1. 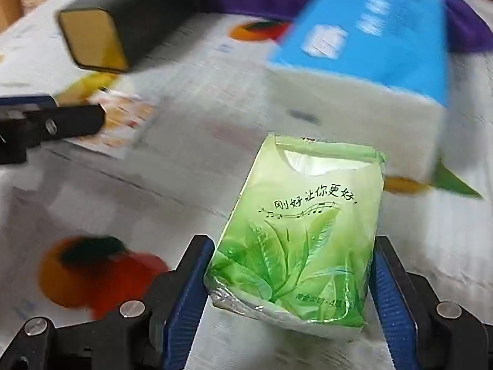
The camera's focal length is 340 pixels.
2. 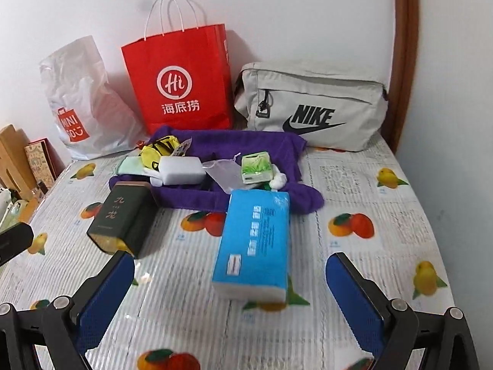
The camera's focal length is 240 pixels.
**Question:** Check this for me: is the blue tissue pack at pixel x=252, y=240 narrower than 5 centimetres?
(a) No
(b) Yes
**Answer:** a

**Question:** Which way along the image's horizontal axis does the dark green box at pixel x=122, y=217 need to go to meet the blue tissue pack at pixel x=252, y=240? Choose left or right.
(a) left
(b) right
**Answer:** b

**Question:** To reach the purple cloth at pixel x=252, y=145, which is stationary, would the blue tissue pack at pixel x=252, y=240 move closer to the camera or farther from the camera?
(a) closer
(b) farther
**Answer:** b

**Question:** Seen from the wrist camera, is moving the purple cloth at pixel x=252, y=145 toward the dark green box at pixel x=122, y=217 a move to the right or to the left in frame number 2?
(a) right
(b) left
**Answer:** b

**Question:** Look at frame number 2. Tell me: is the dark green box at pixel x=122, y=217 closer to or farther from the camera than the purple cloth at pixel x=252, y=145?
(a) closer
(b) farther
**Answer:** a

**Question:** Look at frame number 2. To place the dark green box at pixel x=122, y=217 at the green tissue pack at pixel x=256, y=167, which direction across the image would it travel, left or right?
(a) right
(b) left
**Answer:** a

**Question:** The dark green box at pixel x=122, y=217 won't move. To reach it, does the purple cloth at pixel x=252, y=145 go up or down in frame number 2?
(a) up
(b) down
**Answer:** b

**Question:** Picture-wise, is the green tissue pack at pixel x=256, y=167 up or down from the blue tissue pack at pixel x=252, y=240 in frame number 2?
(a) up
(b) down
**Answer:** a

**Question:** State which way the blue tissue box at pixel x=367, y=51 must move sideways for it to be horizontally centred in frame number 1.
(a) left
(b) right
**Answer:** a

